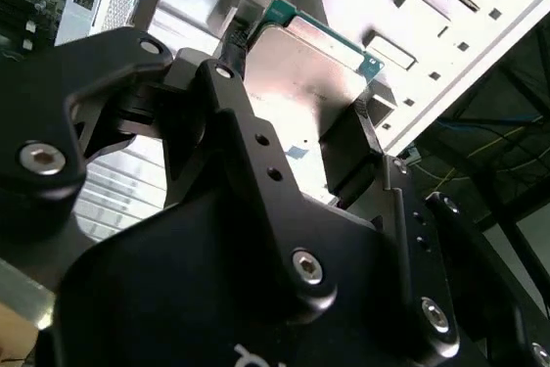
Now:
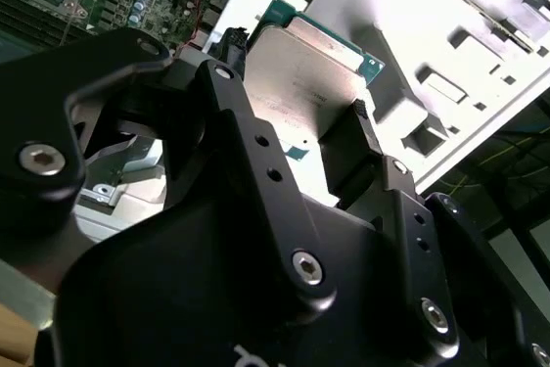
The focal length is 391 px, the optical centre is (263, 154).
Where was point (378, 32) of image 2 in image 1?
out of view
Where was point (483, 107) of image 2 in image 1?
[438, 76]
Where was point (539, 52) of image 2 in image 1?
[491, 14]
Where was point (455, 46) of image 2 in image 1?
[398, 5]
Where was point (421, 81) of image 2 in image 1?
[365, 46]
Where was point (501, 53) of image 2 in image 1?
[448, 13]
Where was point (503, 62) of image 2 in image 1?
[450, 23]
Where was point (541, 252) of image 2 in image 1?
[527, 245]
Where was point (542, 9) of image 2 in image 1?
out of view
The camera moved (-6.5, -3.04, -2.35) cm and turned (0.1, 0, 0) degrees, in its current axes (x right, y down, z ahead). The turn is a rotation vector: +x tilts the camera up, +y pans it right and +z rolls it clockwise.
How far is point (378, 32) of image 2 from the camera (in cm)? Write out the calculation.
Same point in image 1: out of view, so can't triangulate
Estimated depth ≈ 36.9 cm
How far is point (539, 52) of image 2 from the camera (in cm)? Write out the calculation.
Same point in image 1: (491, 14)
Lens distortion: too large to triangulate
Estimated depth ≈ 40.5 cm
